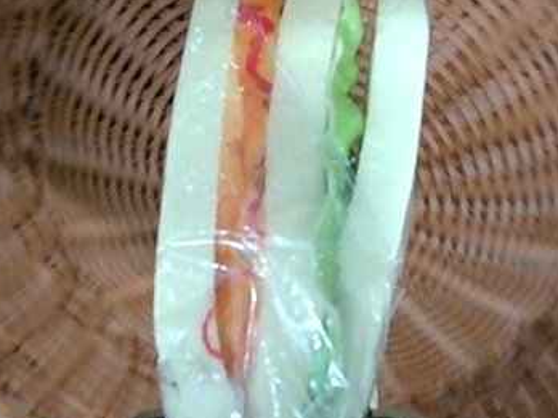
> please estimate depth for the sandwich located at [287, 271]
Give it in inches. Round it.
4 inches.
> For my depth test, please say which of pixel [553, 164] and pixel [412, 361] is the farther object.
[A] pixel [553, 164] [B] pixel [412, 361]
B
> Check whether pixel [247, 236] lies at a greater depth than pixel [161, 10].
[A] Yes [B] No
B
